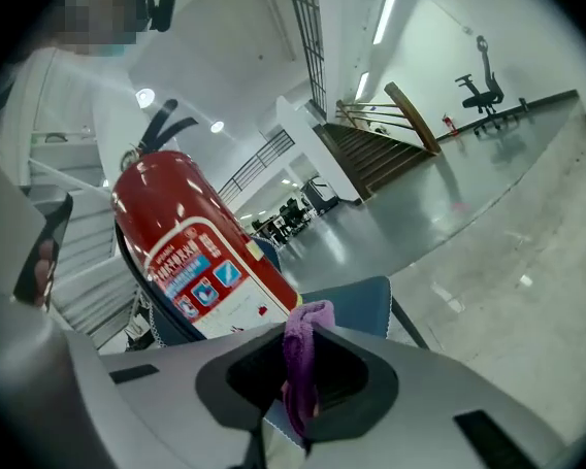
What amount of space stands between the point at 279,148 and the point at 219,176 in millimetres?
2705

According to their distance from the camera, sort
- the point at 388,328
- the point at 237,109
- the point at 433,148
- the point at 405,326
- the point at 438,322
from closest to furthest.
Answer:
1. the point at 388,328
2. the point at 405,326
3. the point at 438,322
4. the point at 433,148
5. the point at 237,109

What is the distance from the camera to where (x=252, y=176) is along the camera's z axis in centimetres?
587.2

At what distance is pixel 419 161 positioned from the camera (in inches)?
68.70

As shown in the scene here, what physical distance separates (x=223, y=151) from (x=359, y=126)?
5.19 m

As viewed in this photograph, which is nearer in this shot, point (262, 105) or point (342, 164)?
point (342, 164)

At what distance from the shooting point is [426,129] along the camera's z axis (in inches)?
58.84

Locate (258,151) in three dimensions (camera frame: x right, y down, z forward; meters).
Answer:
(-1.335, -3.199, 5.594)

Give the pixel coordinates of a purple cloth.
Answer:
[304, 357]

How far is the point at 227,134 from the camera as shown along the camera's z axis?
518.8 centimetres

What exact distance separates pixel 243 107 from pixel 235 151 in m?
1.68

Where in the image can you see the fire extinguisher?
[198, 254]

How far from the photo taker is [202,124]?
422.0cm

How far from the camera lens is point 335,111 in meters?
3.75

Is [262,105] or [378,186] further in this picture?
[262,105]

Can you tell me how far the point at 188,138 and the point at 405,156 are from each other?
6.00 metres

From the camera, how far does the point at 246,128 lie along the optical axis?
5.44 meters

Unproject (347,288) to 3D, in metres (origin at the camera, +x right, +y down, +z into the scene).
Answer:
(0.146, 0.144, 0.390)

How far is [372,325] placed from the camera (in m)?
0.24
